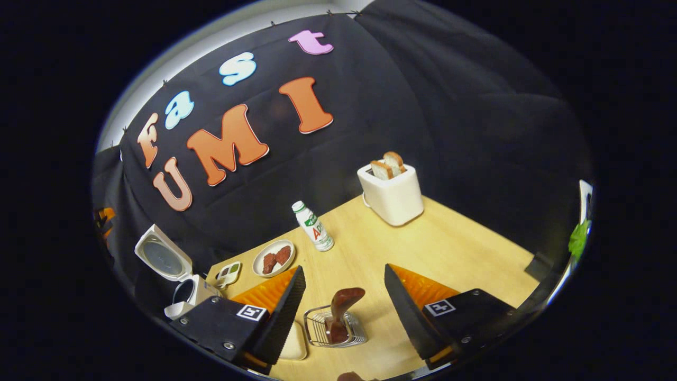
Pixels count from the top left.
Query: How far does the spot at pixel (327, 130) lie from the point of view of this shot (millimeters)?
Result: That's 725mm.
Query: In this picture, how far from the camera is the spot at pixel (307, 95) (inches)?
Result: Maybe 25.2in.
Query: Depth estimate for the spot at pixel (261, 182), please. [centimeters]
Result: Its depth is about 73.6cm.
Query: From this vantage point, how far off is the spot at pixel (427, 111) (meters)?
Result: The spot at pixel (427, 111) sits about 0.724m away.
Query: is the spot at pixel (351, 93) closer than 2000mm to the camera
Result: Yes.
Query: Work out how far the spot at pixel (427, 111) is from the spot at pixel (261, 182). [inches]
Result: Roughly 37.4in.
